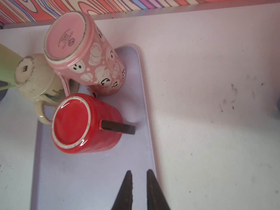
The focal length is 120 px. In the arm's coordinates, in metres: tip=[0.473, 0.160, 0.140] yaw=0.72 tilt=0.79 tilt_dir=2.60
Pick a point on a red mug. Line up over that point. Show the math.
Red mug: at (83, 123)
Where the gripper would land: (157, 159)
Gap right in the picture: about -0.085 m
Gap up in the picture: about 0.048 m
Picture right, in the arm's axes = (cos(yaw), sin(yaw)) = (cos(0.72), sin(0.72)) = (0.752, 0.659)
Picture up, in the arm's axes = (-sin(yaw), cos(yaw)) = (-0.659, 0.752)
Move = gap right * picture right + gap up * picture up = -0.085 * (0.752, 0.659) + 0.048 * (-0.659, 0.752) = (-0.096, -0.020) m
New position = tip + move = (0.473, 0.160) + (-0.096, -0.020) = (0.377, 0.140) m
Length of the move = sqrt((-0.096)^2 + (-0.020)^2) = 0.098 m
Already lined up (within 0.02 m)? 0.098 >= 0.02, so no
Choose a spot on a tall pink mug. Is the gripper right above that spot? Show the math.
Tall pink mug: at (85, 54)
Where the gripper would land: (157, 159)
Gap right in the picture: about -0.071 m
Gap up in the picture: about 0.127 m
Picture right, in the arm's axes = (cos(yaw), sin(yaw)) = (cos(0.72), sin(0.72)) = (0.752, 0.659)
Picture up, in the arm's axes = (-sin(yaw), cos(yaw)) = (-0.659, 0.752)
Move = gap right * picture right + gap up * picture up = -0.071 * (0.752, 0.659) + 0.127 * (-0.659, 0.752) = (-0.137, 0.049) m
New position = tip + move = (0.473, 0.160) + (-0.137, 0.049) = (0.336, 0.209) m
Length of the move = sqrt((-0.137)^2 + 0.049^2) = 0.145 m
Lined up (within 0.02 m)? 0.145 >= 0.02, so no
